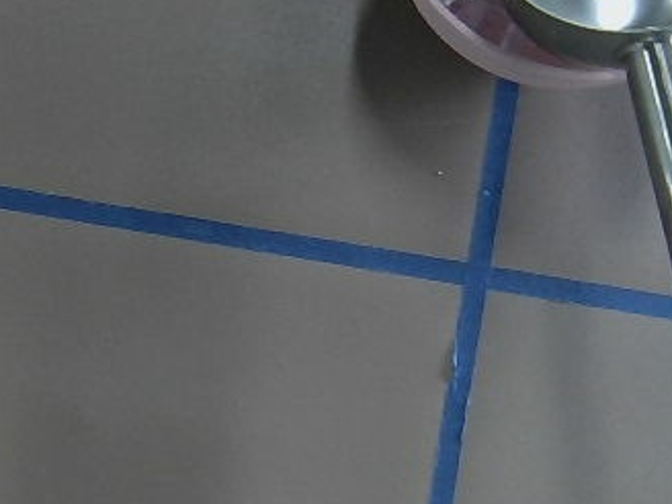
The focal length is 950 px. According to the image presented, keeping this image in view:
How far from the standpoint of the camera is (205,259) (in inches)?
16.22

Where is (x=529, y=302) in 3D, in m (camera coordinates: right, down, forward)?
(0.083, 0.022, 0.417)

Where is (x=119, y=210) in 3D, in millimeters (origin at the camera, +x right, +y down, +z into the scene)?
(-95, -19, 413)

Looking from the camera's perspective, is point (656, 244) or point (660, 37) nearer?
point (660, 37)

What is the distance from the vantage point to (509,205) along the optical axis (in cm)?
42.3

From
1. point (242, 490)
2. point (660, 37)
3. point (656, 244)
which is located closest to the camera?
point (660, 37)

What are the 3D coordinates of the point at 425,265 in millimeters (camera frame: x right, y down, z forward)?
(38, 6, 417)

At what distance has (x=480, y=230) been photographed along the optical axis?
1.380 ft

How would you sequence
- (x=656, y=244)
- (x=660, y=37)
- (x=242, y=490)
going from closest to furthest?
(x=660, y=37) → (x=242, y=490) → (x=656, y=244)

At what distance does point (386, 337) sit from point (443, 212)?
0.197ft

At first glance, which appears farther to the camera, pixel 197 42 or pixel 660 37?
pixel 197 42

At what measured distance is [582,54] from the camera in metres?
0.345

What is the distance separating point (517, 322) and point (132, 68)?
0.203 m

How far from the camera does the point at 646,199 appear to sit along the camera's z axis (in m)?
0.427

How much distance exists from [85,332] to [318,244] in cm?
10.9

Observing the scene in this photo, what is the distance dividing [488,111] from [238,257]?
0.415 feet

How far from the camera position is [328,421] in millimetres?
404

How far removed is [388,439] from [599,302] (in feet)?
0.355

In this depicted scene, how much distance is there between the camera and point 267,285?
0.412 m

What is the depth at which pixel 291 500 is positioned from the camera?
398mm

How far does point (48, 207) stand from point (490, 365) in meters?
0.205

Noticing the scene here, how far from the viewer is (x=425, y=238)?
41.9cm
